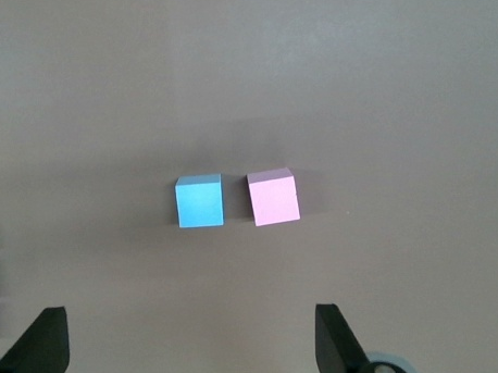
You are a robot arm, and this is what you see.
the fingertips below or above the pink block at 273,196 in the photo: below
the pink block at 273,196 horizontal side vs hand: right
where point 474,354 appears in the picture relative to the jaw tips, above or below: below
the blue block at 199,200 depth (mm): 570
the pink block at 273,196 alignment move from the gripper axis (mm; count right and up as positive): (86, -36)
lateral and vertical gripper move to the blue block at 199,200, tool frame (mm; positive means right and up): (-13, -43)
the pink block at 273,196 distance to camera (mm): 565
